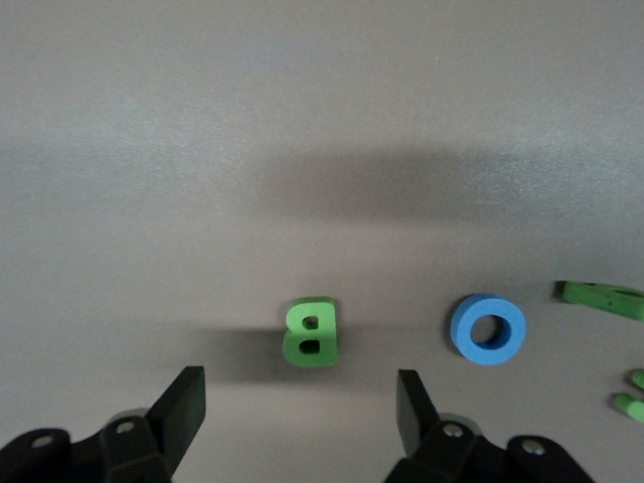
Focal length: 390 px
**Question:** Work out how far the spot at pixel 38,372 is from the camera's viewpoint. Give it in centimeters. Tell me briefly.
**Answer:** From the viewpoint of this photo, the spot at pixel 38,372 is 18.8 cm away.

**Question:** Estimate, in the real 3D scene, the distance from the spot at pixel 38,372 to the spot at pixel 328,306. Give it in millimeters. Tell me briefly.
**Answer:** distance from the spot at pixel 38,372 to the spot at pixel 328,306 is roughly 146 mm

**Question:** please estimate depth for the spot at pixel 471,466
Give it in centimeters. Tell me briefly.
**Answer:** In camera coordinates, the spot at pixel 471,466 has a depth of 9.9 cm.

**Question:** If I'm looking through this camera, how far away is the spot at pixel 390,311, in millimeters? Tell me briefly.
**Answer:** The spot at pixel 390,311 has a depth from the camera of 184 mm.

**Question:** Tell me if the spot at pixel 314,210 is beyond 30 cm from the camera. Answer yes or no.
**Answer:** No.

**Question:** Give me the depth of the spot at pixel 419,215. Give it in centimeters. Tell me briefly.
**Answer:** Seen from the camera, the spot at pixel 419,215 lies at a depth of 17.6 cm.

